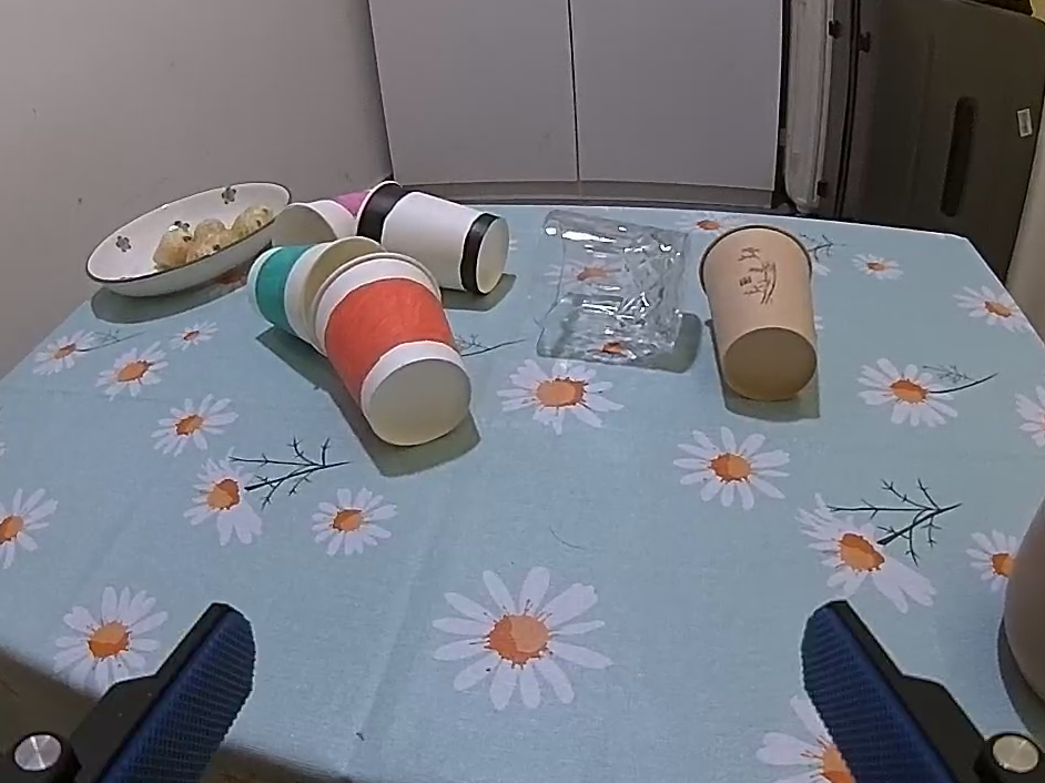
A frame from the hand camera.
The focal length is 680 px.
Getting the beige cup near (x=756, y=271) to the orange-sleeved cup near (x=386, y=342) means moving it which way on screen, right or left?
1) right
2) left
2
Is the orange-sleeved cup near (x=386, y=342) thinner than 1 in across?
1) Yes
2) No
2
